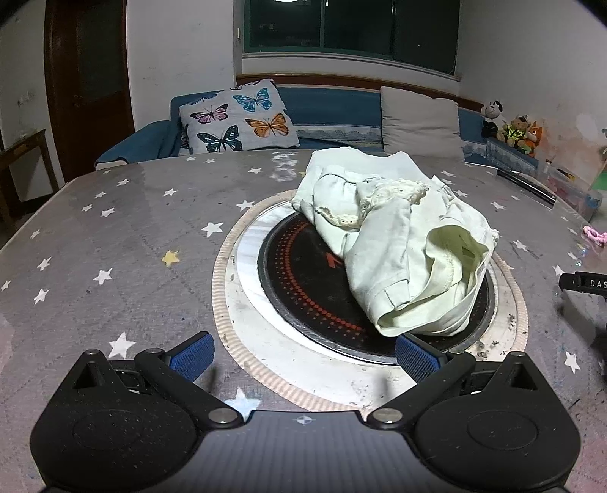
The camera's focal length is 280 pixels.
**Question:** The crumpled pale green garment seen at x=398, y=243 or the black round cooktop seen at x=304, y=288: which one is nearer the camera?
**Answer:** the crumpled pale green garment

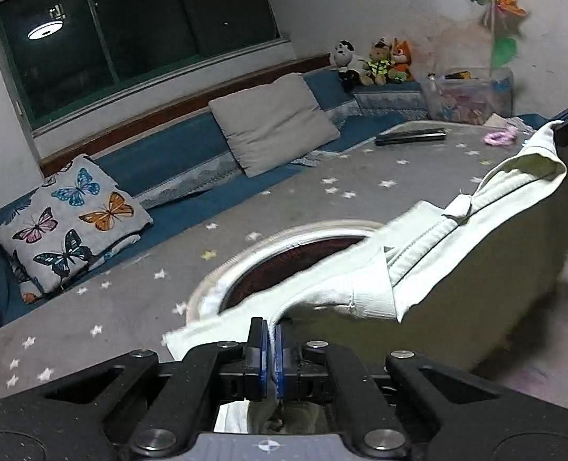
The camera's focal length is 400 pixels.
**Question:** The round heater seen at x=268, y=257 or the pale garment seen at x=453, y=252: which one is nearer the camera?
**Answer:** the pale garment

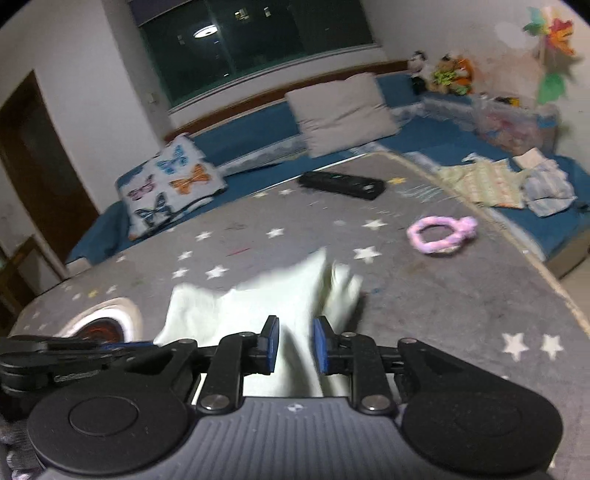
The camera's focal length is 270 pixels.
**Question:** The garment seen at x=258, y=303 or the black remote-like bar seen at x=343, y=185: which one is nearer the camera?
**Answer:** the garment

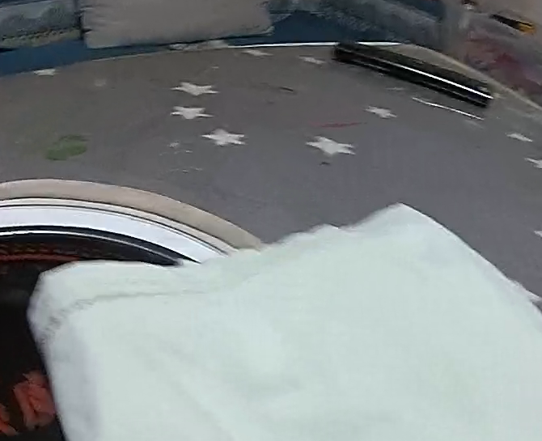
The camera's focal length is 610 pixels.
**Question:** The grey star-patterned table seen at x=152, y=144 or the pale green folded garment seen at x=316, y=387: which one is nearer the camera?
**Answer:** the pale green folded garment

